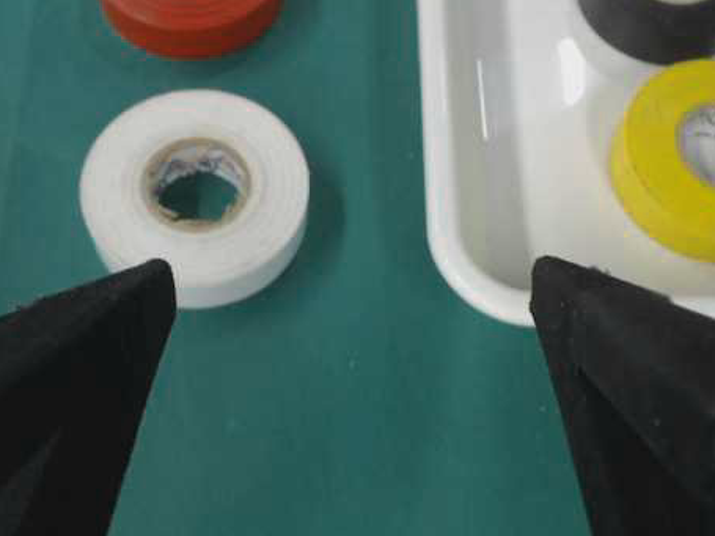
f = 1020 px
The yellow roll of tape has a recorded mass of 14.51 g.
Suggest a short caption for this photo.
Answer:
Tape rolls and a tray below a gripper
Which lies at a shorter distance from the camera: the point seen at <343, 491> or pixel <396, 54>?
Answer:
point seen at <343, 491>
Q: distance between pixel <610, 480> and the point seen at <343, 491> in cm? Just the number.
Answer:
20.0
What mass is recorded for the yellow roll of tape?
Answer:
14.51 g
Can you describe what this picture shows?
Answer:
Two dark gripper fingers reach over a green surface with a white roll of tape and a red roll on it, beside a white tray holding a yellow roll and a black one.
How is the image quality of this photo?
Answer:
The photo is low in resolution and slightly soft, but the main objects are easy to make out.
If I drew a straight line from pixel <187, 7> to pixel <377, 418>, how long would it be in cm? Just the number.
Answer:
16.5
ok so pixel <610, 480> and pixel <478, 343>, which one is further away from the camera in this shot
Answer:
pixel <478, 343>
